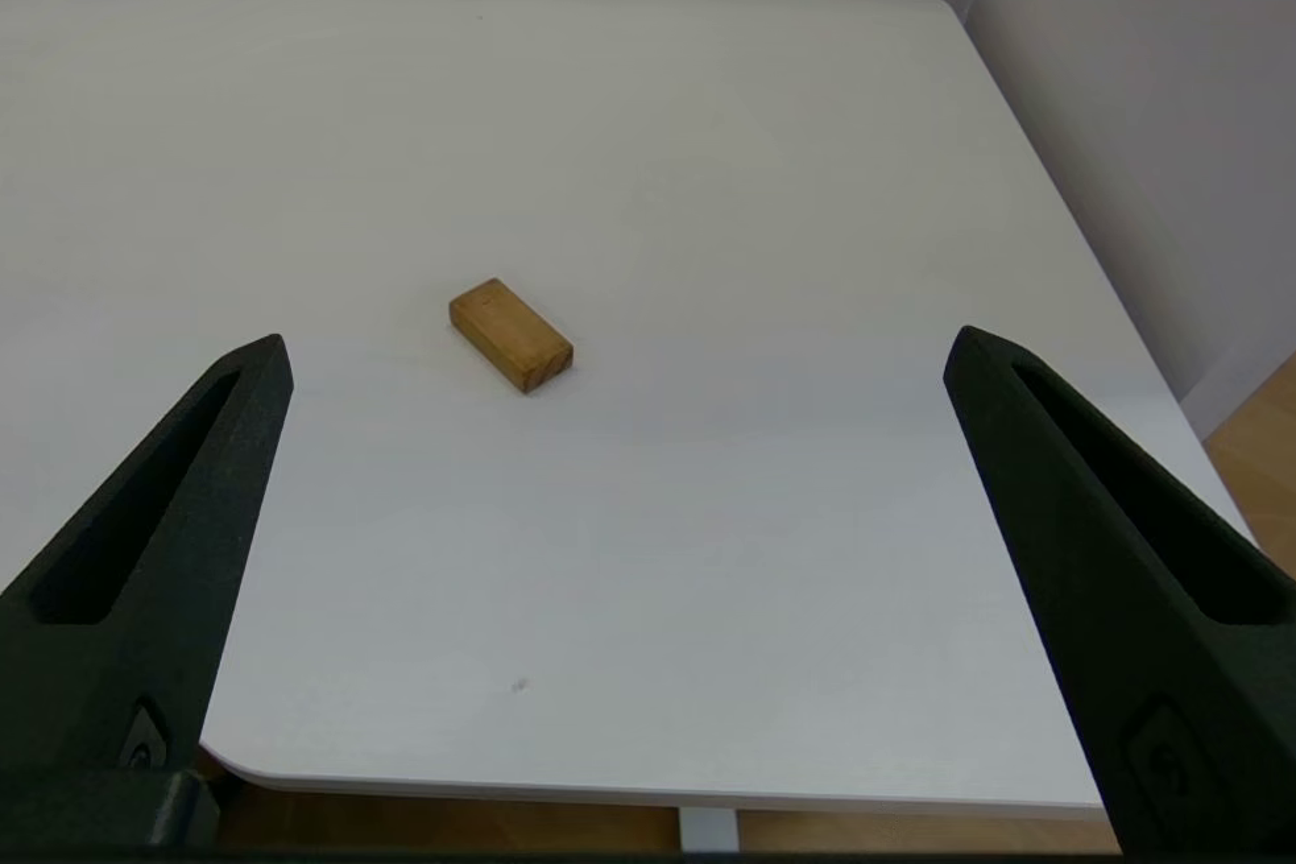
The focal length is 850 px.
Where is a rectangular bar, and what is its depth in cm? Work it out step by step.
Location: (509, 334)
Endpoints: (486, 360), (533, 310)
Size in the image = sqrt((533 - 486)**2 + (360 - 310)**2) = 69 px
Real size ~ 3.2 cm
Depth = focal length * real size / size in the image = 850 * 3.2 / 69 = 39.4 cm
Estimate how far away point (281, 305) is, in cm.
43.1
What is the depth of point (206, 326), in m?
0.420
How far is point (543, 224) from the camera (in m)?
0.476
